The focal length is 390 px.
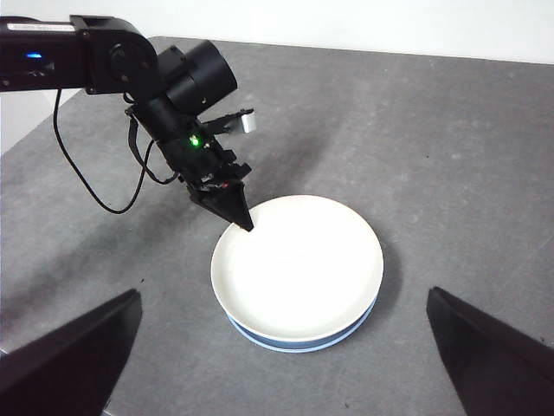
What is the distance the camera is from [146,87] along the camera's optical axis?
395 millimetres

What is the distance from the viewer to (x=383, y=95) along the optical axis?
723mm

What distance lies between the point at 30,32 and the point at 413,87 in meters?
0.61

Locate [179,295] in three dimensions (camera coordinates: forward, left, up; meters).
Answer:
(0.516, 0.138, -0.118)

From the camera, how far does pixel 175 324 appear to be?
49.1cm

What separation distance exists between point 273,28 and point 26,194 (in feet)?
2.00

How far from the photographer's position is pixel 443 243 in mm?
506

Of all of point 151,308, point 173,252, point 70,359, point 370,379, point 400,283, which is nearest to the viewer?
point 70,359

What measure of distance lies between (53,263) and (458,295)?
564 mm

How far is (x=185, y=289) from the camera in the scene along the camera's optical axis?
52.1 cm

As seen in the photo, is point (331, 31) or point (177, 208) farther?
point (331, 31)

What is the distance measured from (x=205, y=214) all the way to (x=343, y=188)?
21.5 cm

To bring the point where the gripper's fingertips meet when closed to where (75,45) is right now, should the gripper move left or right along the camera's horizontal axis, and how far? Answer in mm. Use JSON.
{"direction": "left", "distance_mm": 181}

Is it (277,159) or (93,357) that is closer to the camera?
(93,357)

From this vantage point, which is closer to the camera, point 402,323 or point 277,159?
point 402,323

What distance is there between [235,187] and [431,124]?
0.37 metres

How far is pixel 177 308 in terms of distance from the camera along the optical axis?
50.5 centimetres

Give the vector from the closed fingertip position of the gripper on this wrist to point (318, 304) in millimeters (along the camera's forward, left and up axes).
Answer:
(340, -40, -87)

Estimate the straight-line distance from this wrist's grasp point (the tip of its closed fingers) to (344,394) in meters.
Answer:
0.34

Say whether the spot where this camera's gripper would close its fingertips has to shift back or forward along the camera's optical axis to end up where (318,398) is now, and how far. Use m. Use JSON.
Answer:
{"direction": "forward", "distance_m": 0.289}

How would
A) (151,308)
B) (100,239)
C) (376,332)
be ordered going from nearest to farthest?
(376,332), (151,308), (100,239)

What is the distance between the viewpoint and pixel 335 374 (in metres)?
0.42

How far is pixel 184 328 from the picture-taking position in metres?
0.49

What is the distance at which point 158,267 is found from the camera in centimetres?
55.1

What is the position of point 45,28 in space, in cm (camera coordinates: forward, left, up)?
(32.5, 19.9, 14.9)

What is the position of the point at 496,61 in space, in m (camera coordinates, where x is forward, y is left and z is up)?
(0.733, -0.397, 0.272)

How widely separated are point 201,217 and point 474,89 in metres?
0.52
